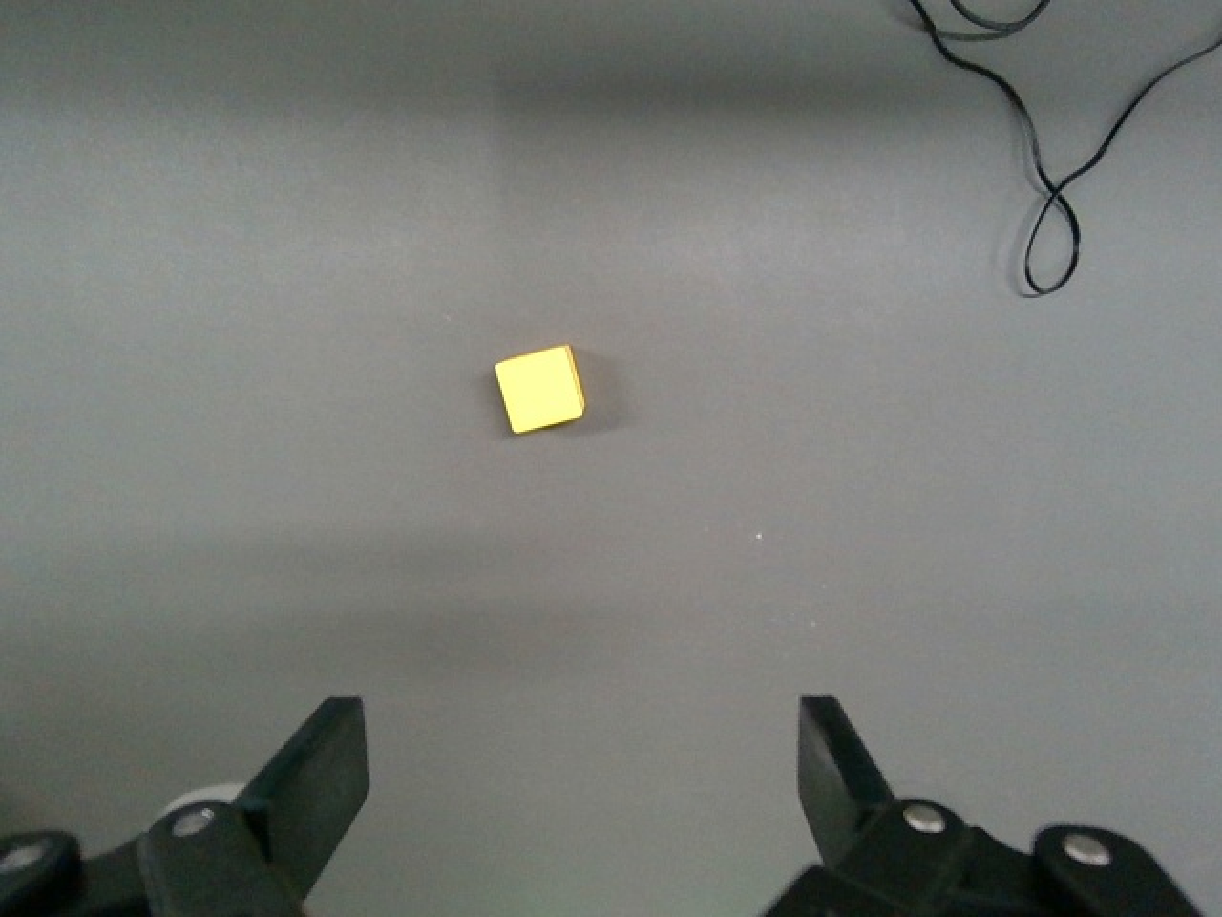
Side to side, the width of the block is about 5.8 centimeters.
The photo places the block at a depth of 51.1 centimeters.
